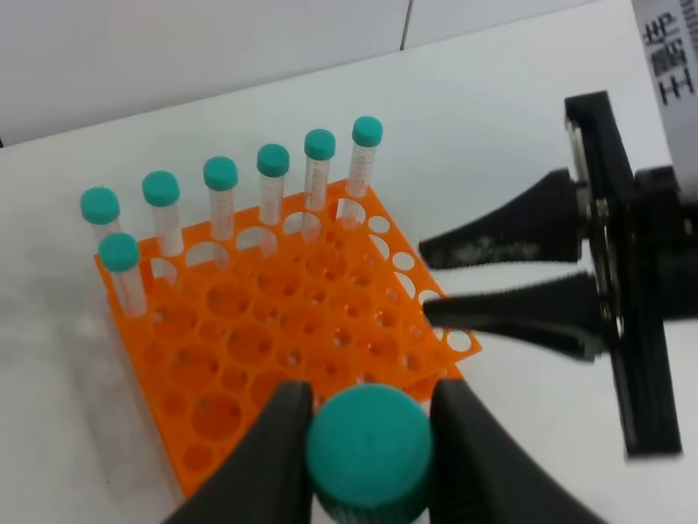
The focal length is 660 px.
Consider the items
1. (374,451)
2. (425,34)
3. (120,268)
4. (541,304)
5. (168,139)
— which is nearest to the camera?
(374,451)

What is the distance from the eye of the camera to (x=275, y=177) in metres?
0.420

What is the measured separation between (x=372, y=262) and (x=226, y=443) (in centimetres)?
17.8

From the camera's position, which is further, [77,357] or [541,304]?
[77,357]

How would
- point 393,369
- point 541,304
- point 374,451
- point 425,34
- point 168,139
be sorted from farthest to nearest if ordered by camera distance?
point 425,34 > point 168,139 > point 393,369 > point 541,304 > point 374,451

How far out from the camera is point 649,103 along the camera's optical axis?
2.253 ft

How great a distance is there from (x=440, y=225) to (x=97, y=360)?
0.935 feet

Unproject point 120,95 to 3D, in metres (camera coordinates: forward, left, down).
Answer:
(0.555, 0.192, -0.142)

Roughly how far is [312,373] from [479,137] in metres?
0.318

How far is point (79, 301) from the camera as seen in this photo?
0.466 m

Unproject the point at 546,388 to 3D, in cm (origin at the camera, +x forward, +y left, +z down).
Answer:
(48.1, -14.1, 8.8)

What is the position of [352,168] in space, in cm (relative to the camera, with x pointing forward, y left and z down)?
(47.7, -0.1, -7.0)

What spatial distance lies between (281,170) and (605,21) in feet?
1.784

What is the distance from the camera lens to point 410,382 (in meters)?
0.435

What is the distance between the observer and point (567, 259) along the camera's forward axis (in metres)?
0.298

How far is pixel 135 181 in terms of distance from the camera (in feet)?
1.757

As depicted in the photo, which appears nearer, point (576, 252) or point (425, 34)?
point (576, 252)

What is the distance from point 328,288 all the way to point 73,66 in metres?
0.261

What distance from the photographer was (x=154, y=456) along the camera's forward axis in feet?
1.348

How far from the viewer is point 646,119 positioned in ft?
2.211

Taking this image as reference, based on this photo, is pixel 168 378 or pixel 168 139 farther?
pixel 168 139

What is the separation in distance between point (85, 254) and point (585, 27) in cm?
59.8

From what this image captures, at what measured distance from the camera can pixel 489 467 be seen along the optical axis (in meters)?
0.083
